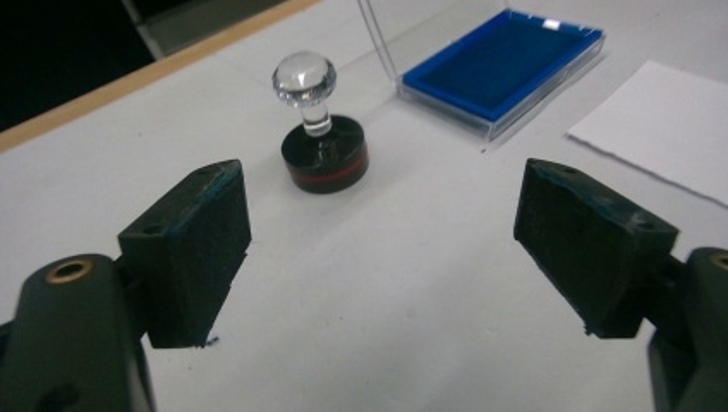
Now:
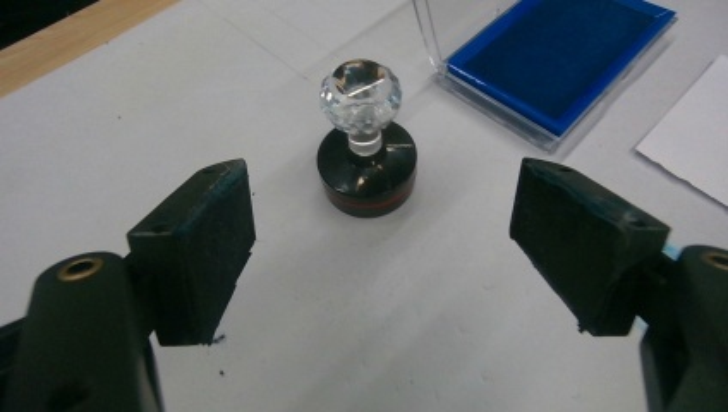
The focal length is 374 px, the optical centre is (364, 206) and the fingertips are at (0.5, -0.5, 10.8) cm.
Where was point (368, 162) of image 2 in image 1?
[320, 142]
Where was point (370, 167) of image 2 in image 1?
[322, 147]
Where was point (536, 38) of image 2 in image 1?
[481, 57]
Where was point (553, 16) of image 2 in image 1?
[498, 41]
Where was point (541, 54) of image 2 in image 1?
[484, 67]
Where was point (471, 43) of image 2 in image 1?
[424, 63]
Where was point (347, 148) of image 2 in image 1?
[304, 133]
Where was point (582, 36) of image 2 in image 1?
[521, 53]
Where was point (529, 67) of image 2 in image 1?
[473, 76]
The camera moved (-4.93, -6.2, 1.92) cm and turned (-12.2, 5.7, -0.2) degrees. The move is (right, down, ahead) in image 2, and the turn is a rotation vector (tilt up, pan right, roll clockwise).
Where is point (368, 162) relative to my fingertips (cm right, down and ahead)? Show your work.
Match in image 1: (320, 142)
Lens distortion: small
Corrected for the turn = (320, 142) rotated by (12.2, -5.7, 0.2) degrees = (278, 53)
Parallax in y = 53 - 162 = -109 px
Pixels from centre = 53 - 206 = -153 px
Depth = (focal length * move down - pixels from centre * move ahead) / parallax = (374 * (-6.2) - (-153) * 1.92) / (-109) = (-2318.8 - (-293.76)) / (-109) = -2025.04 / (-109) = 18.6 cm
Right of the camera = (x - centre x) * depth / focal length = (368 - 364) * 18.6 / 374 = 0.2 cm
Down from the camera = (y - centre y) * depth / focal length = (162 - 206) * 18.6 / 374 = -2.2 cm
Offset = (right, down, depth) - fingertips = (0.2, -2.2, 18.6) - (0.5, -0.5, 10.8) = (-0.3, -1.7, 7.8) cm
Between the fingers? no
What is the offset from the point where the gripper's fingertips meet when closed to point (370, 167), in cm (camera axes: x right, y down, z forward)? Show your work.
Match in image 1: (322, 147)
Lens distortion: small
Corrected for the turn = (322, 147) rotated by (12.2, -5.7, 0.2) degrees = (280, 59)
Parallax in y = 59 - 167 = -108 px
Pixels from centre = 59 - 206 = -147 px
Depth = (focal length * move down - pixels from centre * move ahead) / parallax = (374 * (-6.2) - (-147) * 1.92) / (-108) = (-2318.8 - (-282.24)) / (-108) = -2036.56 / (-108) = 18.9 cm
Right of the camera = (x - centre x) * depth / focal length = (370 - 364) * 18.9 / 374 = 0.3 cm
Down from the camera = (y - centre y) * depth / focal length = (167 - 206) * 18.9 / 374 = -2.0 cm
Offset = (right, down, depth) - fingertips = (0.3, -2.0, 18.9) - (0.5, -0.5, 10.8) = (-0.2, -1.5, 8.1) cm
Between the fingers? no
